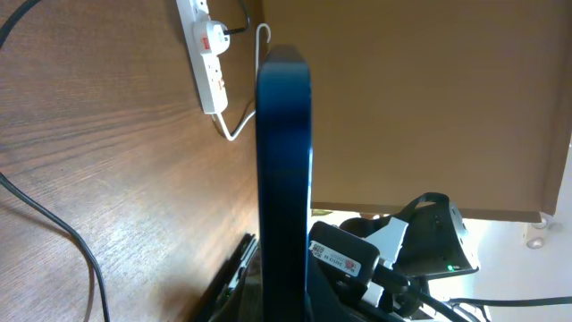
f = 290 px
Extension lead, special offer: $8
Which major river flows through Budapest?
The Danube flows through Budapest.
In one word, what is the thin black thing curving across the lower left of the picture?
Cable
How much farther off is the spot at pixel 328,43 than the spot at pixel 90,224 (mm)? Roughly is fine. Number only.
557
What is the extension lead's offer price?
8 dollars
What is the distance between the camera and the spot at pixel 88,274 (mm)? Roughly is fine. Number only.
295
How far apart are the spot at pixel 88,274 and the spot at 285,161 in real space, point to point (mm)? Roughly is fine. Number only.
335
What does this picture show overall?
A brown wood-grain surface holds a white power strip and cables, with a dark upright object in the centre, black robotic-looking equipment at the lower right and a large brown panel above it.
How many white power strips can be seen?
One power strip
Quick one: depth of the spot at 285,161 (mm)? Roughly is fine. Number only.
56
